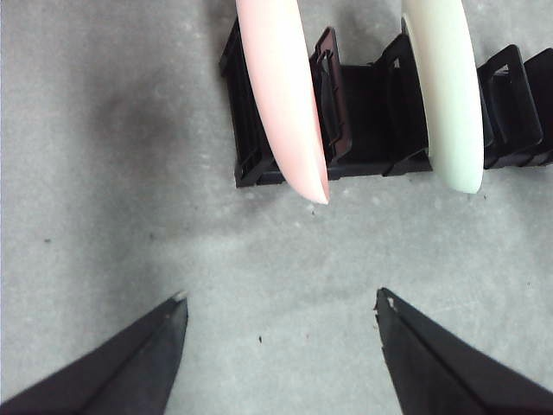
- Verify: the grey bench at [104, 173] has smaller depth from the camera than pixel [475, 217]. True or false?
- True.
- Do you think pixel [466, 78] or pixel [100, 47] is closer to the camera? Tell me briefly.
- Pixel [466, 78], by the look of it.
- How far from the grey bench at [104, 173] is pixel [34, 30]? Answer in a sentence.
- I'd say 13.2 cm.
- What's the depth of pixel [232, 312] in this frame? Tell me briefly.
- 32.9 cm from the camera.
